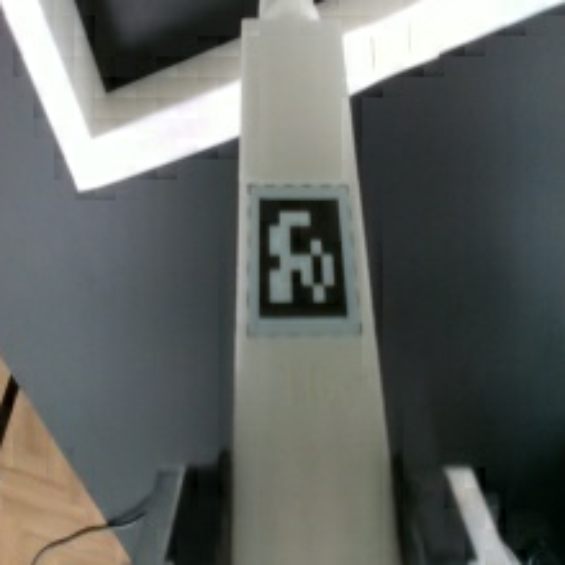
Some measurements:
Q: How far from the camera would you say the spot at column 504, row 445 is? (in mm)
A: About 441 mm.
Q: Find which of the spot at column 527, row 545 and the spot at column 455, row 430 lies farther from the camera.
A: The spot at column 527, row 545.
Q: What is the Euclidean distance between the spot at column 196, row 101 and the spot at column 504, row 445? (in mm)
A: About 389 mm.
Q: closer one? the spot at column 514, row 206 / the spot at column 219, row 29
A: The spot at column 219, row 29.
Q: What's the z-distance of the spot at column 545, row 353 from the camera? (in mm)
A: About 380 mm.
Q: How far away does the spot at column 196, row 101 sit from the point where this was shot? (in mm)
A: About 236 mm.
